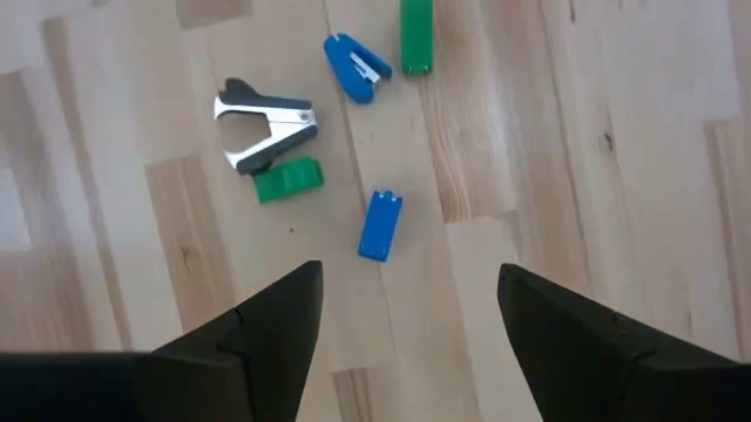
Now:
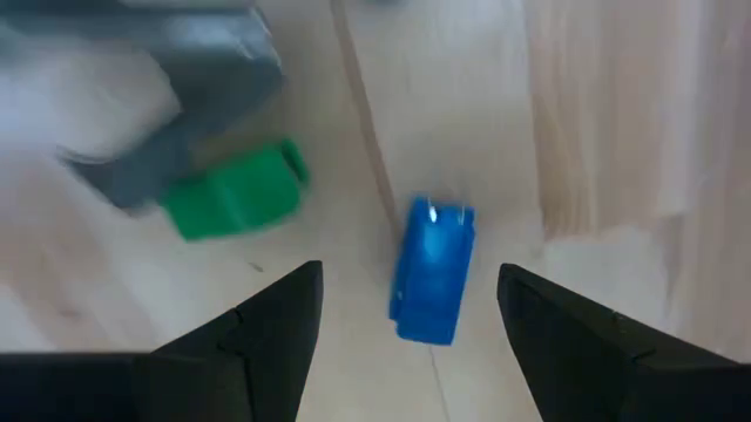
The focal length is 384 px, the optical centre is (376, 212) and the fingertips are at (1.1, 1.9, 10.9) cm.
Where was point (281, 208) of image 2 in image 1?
[309, 181]
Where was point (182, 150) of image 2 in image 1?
[268, 160]
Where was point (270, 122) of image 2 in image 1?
[310, 152]
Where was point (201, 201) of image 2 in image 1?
[272, 179]
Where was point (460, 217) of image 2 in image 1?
[394, 197]
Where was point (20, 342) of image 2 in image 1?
[155, 275]
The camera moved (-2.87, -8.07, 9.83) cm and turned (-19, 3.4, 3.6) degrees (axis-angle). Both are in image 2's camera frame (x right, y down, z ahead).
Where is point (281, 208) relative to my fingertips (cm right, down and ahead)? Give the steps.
Match in image 1: (309, 181)
Lens distortion: small
With the camera's turn undone = (309, 181) rotated by (19, -3.4, -3.6) degrees = (272, 49)
Parallax in y = 49 − 208 = -159 px
Pixels from centre = 49 − 212 = -163 px
Depth = (focal length × move down − pixels from centre × move ahead) ÷ parallax = (384 × (-8.07) − (-163) × 9.83) ÷ (-159) = (-3098.88 − (-1602.29)) ÷ (-159) = -1496.59 ÷ (-159) = 9.4 cm
Right of the camera = (x − centre x) × depth ÷ focal length = (281 − 376) × 9.4 ÷ 384 = -2.3 cm
Down from the camera = (y − centre y) × depth ÷ focal length = (208 − 212) × 9.4 ÷ 384 = -0.1 cm
From the fingertips = (right, down, depth) − fingertips = (-2.3, -0.1, 9.4) − (1.1, 1.9, 10.9) = (-3.4, -2.0, -1.5) cm
Would the fingertips close on that exact spot? no
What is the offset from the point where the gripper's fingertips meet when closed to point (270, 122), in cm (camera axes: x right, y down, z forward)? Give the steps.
Match in image 1: (310, 152)
Lens distortion: small
With the camera's turn undone = (310, 152) rotated by (19, -3.4, -3.6) degrees = (268, 13)
Parallax in y = 13 − 122 = -109 px
Pixels from centre = 13 − 212 = -199 px
Depth = (focal length × move down − pixels from centre × move ahead) ÷ parallax = (384 × (-8.07) − (-199) × 9.83) ÷ (-109) = (-3098.88 − (-1956.17)) ÷ (-109) = -1142.71 ÷ (-109) = 10.5 cm
Right of the camera = (x − centre x) × depth ÷ focal length = (270 − 376) × 10.5 ÷ 384 = -2.9 cm
Down from the camera = (y − centre y) × depth ÷ focal length = (122 − 212) × 10.5 ÷ 384 = -2.5 cm
From the fingertips = (right, down, depth) − fingertips = (-2.9, -2.5, 10.5) − (1.1, 1.9, 10.9) = (-4.0, -4.4, -0.4) cm
Would the fingertips close on that exact spot? no
